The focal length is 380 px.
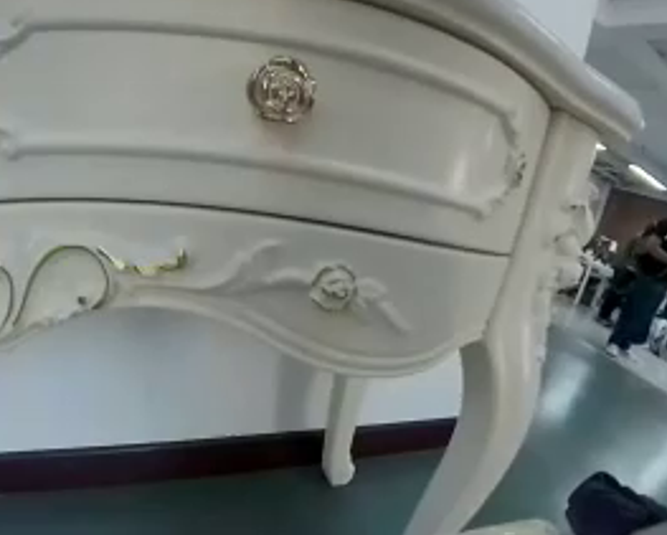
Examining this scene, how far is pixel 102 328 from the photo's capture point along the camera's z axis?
2.033 feet

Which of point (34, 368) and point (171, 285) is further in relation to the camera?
point (34, 368)

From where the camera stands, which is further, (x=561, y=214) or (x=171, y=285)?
(x=561, y=214)

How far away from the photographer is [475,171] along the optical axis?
0.239 metres

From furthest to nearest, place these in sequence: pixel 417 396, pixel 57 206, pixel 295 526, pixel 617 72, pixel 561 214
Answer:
pixel 617 72 > pixel 417 396 > pixel 295 526 > pixel 561 214 > pixel 57 206

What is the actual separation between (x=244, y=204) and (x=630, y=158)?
661.5cm

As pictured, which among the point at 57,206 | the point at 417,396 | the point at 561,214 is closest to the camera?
the point at 57,206

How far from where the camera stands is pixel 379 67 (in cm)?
20.7

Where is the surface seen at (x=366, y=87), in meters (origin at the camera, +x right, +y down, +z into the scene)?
(0.016, -0.097, 0.209)

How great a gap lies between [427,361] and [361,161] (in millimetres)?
148

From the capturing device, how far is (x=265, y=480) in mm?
760

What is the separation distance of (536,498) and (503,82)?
1083 millimetres

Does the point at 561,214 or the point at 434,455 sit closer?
the point at 561,214

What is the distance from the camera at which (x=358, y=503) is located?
28.71 inches

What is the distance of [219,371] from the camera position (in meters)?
0.711

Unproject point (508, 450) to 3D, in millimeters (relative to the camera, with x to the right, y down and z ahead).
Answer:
(185, 184, 340)

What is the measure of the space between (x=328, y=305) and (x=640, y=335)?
15.426ft

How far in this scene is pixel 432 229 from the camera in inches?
9.49

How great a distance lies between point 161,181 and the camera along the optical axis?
203 millimetres

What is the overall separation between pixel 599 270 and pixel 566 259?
17.635 feet

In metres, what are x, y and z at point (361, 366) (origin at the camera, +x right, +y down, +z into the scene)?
(0.018, 0.066, 0.251)

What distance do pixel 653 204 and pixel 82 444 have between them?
676.9cm

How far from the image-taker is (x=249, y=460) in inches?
29.86
